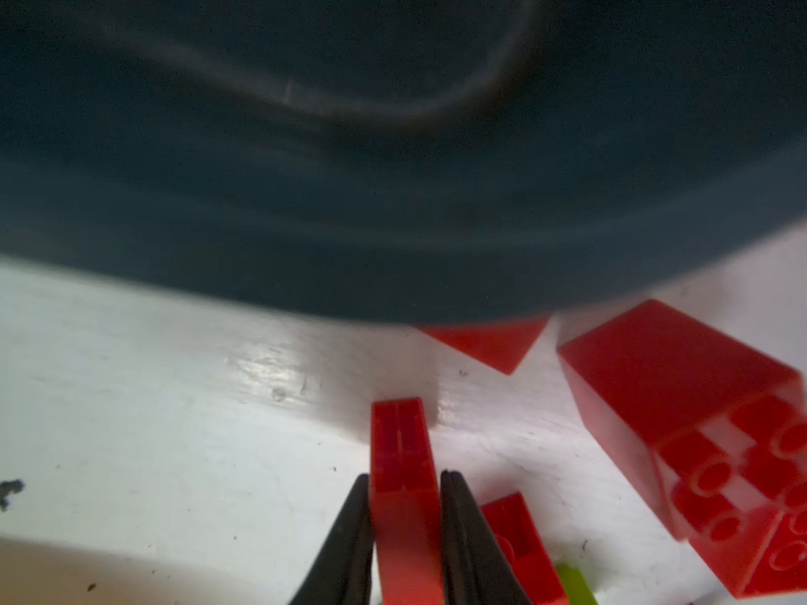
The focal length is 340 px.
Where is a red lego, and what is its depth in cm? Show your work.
Location: (404, 494)
Opposite edges: (370, 507), (439, 500)
Apparent size = √((439 - 370)² + (507 - 500)²) = 69 px
Actual size ≈ 1.5 cm
Depth = focal length × actual size / apparent size = 340 × 1.5 / 69 = 7.4 cm
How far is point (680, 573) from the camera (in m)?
0.146
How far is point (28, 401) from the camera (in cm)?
9.1
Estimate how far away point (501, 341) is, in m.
0.083
